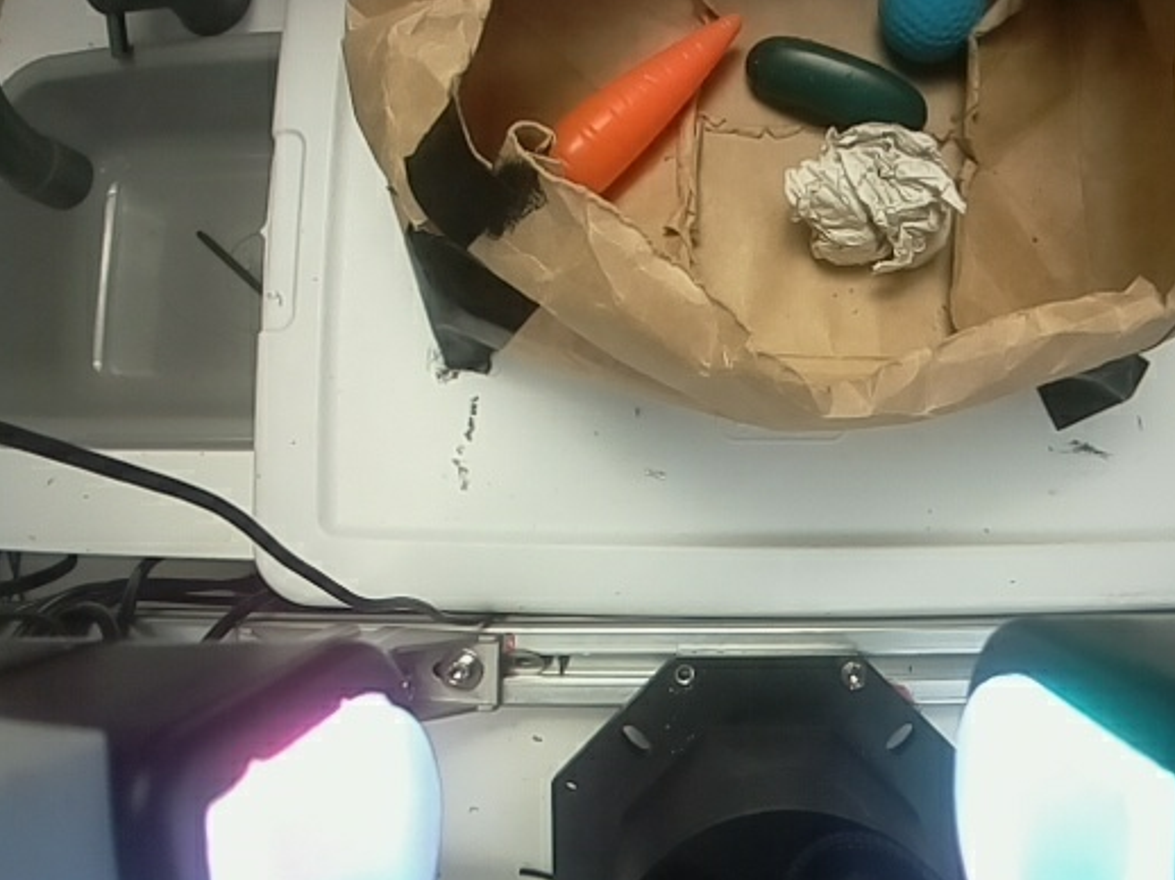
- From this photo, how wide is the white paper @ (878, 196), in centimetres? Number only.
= 5.0
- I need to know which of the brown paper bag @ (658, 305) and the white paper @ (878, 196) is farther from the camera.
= white paper
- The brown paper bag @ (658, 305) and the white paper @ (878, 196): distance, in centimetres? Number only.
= 13.1
